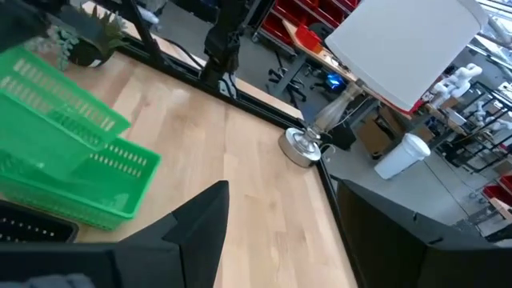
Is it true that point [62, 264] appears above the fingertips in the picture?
No.
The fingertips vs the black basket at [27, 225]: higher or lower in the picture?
In the picture, the fingertips appear higher than the black basket at [27, 225].
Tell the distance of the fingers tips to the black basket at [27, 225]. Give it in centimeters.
27.4 cm in a straight line.
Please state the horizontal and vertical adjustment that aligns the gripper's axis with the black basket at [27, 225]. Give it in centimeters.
It's 23.1 cm to the left and 10.2 cm down in the gripper's frame.
